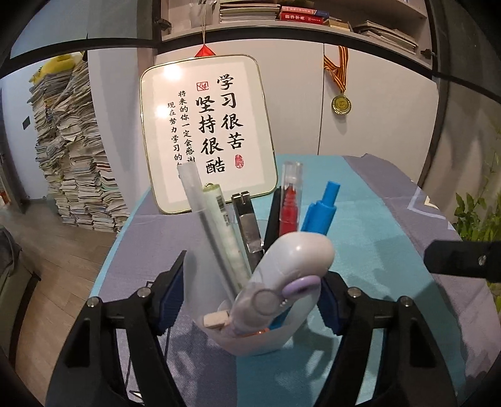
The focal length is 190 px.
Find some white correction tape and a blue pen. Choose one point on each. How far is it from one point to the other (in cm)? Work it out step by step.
White correction tape: pixel (294, 260), depth ~ 6.2 cm
Blue pen: pixel (322, 210), depth ~ 7.9 cm
Offset across the image ~ 2.3 cm
Depth offset = 7.9 - 6.2 = 1.7 cm
Distance = sqrt(offset across the image**2 + depth offset**2) = sqrt(2.3**2 + 1.7**2) = 2.9 cm
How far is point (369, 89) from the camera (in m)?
0.445
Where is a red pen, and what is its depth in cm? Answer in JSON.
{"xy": [290, 200], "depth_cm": 9.6}
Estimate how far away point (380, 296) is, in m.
0.154
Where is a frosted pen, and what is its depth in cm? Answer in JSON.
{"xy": [200, 203], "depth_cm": 10.1}
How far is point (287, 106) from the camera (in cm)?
51.3
